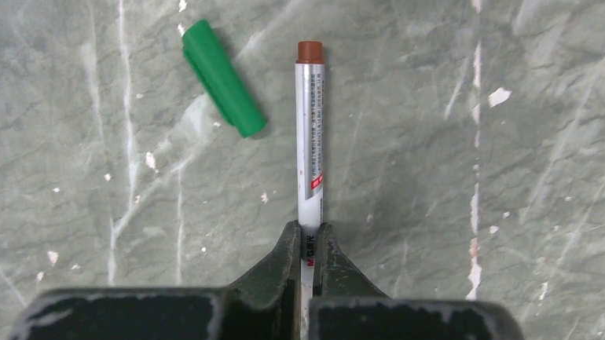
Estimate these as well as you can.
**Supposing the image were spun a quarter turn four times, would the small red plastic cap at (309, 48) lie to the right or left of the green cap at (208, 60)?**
right

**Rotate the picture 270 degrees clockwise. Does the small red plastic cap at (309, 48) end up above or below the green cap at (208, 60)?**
above

